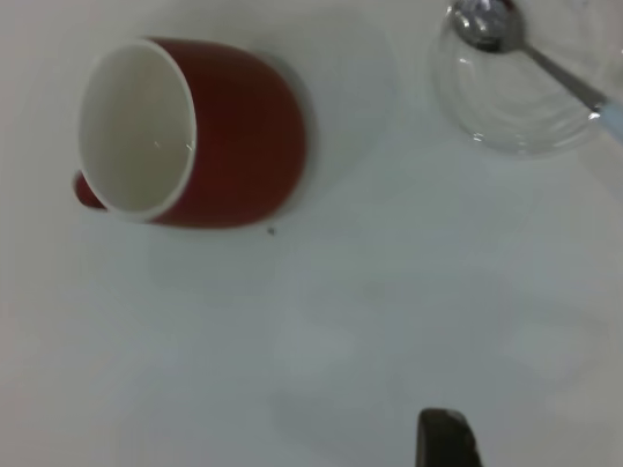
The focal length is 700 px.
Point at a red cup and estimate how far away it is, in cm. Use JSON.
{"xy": [193, 133], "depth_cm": 30.4}
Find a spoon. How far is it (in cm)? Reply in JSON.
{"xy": [487, 17], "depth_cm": 31.6}
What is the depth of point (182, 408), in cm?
44.4
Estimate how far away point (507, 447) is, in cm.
33.0
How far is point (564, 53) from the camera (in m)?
0.303
